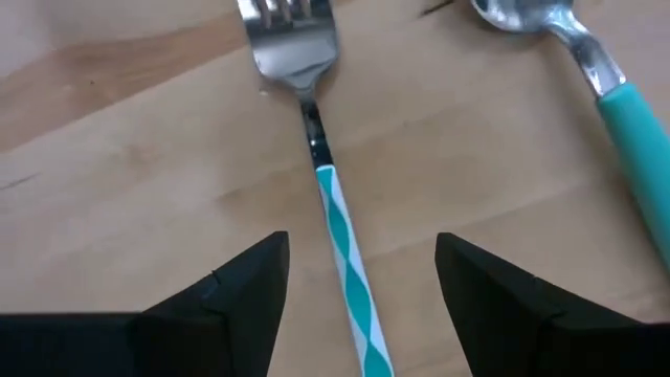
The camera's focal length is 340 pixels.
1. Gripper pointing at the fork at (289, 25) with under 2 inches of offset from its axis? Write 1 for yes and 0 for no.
0
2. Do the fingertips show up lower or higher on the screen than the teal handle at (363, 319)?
higher
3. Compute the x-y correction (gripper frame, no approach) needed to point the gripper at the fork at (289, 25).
2.6 centimeters left; 6.9 centimeters up
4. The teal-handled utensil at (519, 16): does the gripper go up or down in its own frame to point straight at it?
up
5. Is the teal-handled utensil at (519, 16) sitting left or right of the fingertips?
right
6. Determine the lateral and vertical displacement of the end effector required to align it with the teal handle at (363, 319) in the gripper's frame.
0.1 centimeters right; 4.1 centimeters down
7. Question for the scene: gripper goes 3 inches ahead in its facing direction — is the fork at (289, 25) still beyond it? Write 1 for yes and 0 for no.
0
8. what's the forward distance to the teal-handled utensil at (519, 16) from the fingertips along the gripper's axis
2.5 centimeters
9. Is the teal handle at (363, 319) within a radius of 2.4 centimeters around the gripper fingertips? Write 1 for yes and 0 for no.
0
